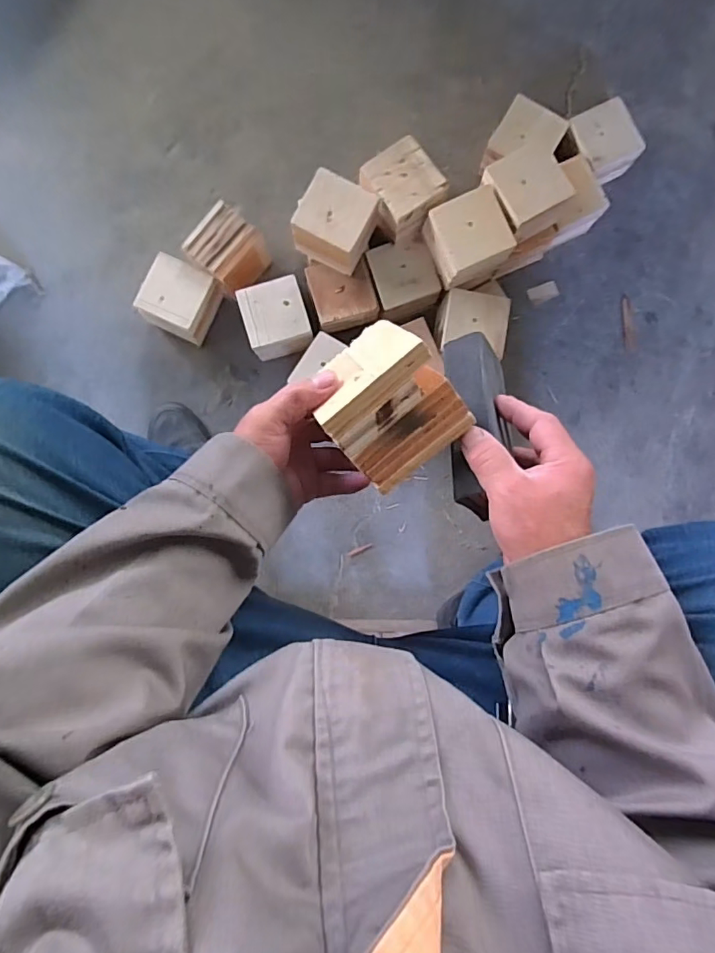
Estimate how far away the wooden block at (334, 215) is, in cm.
72.0
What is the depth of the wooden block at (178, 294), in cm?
79.8
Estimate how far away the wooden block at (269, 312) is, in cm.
78.9
